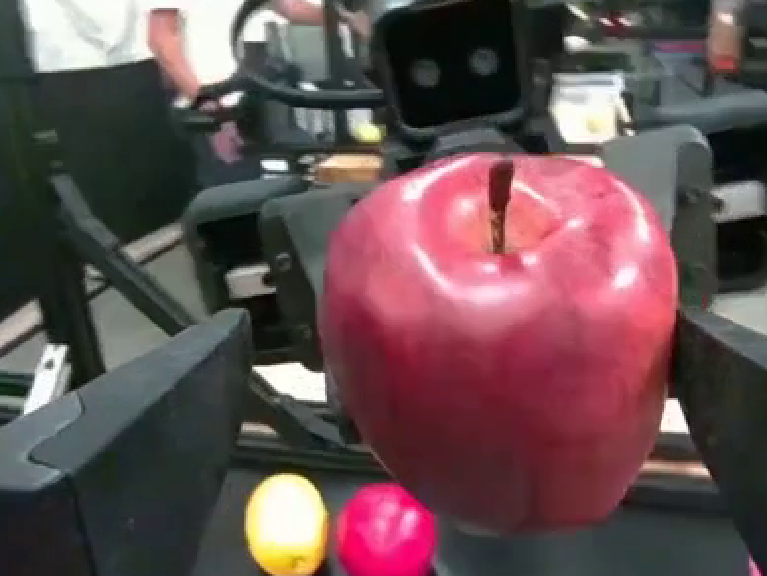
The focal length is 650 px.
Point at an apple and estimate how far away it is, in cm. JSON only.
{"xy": [497, 338], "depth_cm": 9.4}
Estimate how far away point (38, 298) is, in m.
0.549
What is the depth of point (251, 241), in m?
0.208
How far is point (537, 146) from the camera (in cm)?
20.7
